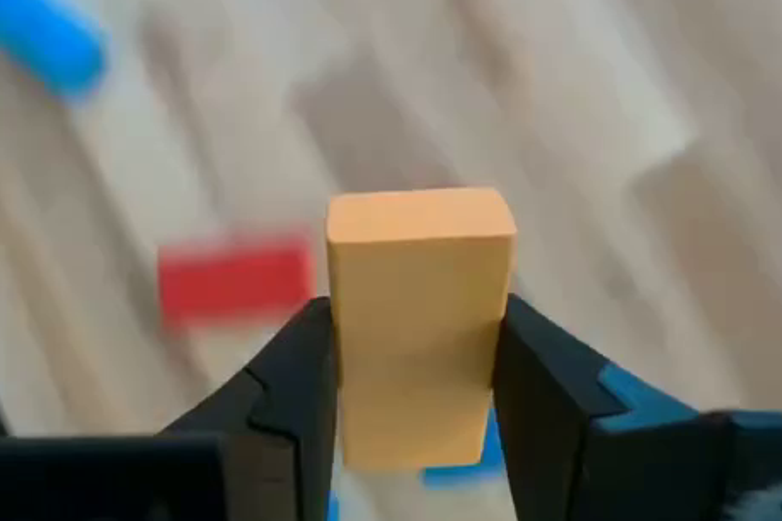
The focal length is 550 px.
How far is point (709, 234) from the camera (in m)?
0.215
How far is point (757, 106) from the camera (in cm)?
21.3
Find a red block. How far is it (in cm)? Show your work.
Location: (244, 278)
Endpoints: (161, 290), (310, 273)
Span in the image = √((310 − 161)² + (290 − 273)²) = 150 px
True span ≈ 6.2 cm
Depth = focal length × true span / span in the image = 550 × 6.2 / 150 = 22.7 cm
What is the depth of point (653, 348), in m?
0.217
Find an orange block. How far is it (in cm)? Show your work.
Location: (421, 242)
Endpoints: (337, 334), (497, 325)
Span in the image = √((497 − 337)² + (334 − 325)²) = 160 px
True span ≈ 2.6 cm
Depth = focal length × true span / span in the image = 550 × 2.6 / 160 = 8.9 cm
